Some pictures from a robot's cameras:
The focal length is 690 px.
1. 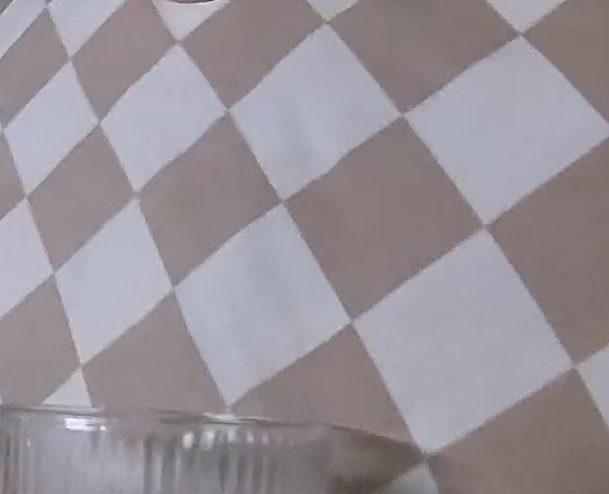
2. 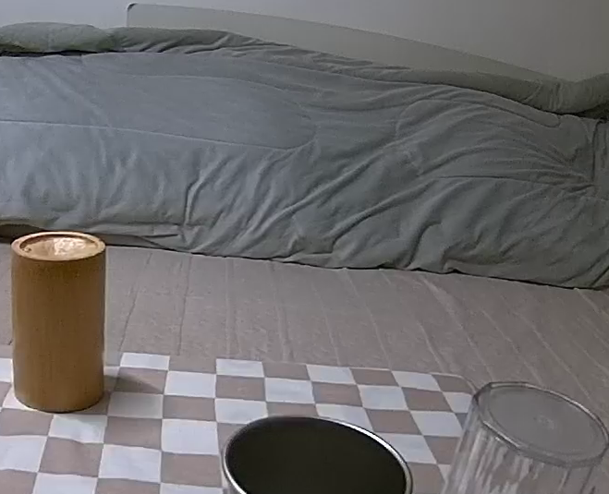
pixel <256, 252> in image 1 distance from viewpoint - 0.187 m
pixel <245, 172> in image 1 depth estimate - 0.196 m
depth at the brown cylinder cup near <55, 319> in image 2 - 0.456 m
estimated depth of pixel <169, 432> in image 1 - 0.106 m
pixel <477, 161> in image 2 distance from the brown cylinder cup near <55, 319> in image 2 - 1.037 m
